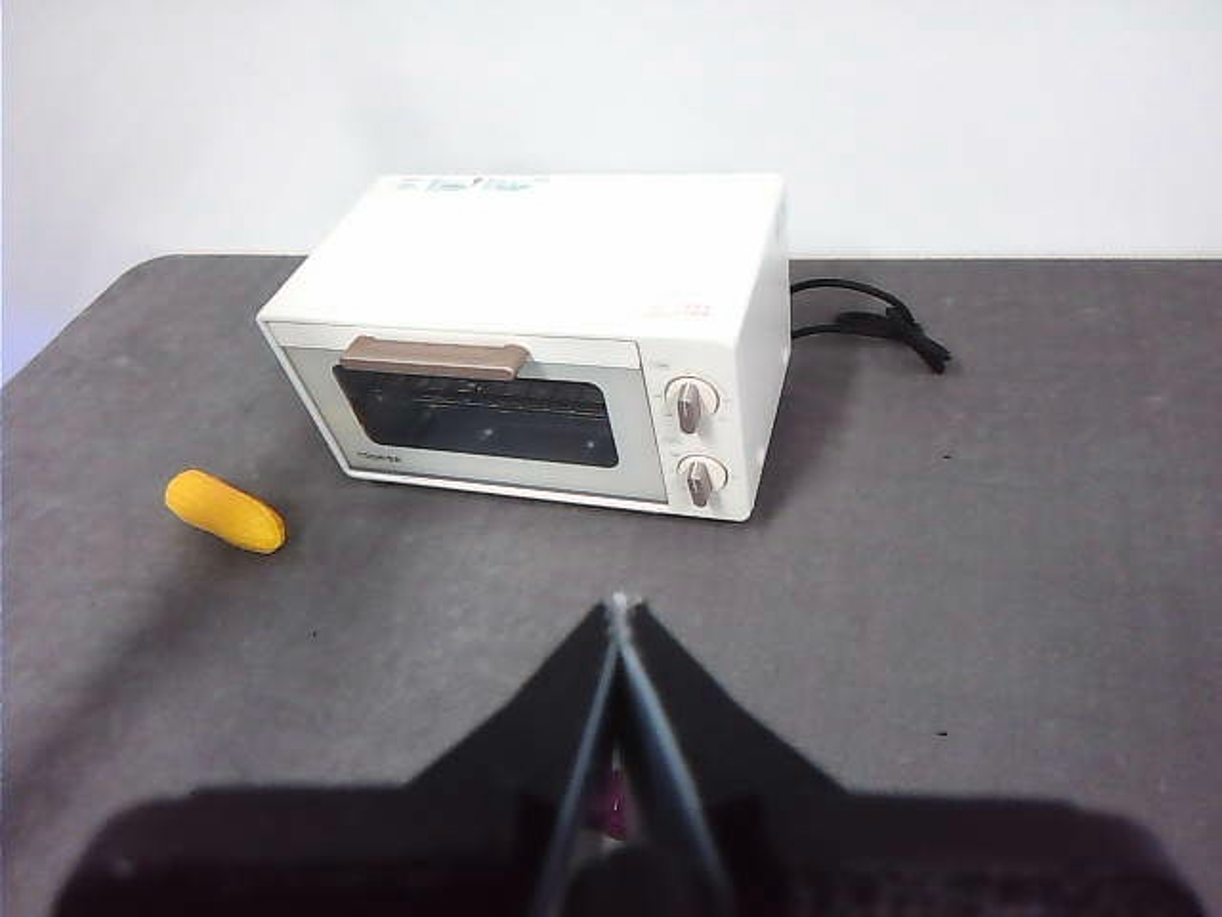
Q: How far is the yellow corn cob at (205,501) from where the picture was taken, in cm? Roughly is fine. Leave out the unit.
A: 74
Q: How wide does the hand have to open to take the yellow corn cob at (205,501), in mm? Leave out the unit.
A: 39
